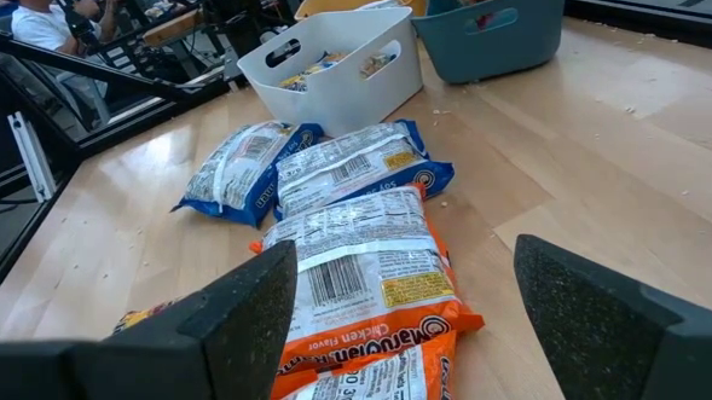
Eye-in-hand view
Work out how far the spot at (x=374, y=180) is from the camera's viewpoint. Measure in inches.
11.2 inches, roughly.
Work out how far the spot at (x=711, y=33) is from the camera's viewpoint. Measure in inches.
12.2 inches, roughly.
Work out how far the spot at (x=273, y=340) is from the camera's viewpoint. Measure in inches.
3.5 inches, roughly.
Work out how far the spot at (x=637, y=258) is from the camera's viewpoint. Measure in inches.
8.2 inches, roughly.
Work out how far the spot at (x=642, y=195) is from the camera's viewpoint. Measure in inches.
9.3 inches, roughly.
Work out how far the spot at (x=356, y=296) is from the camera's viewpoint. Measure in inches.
8.0 inches, roughly.
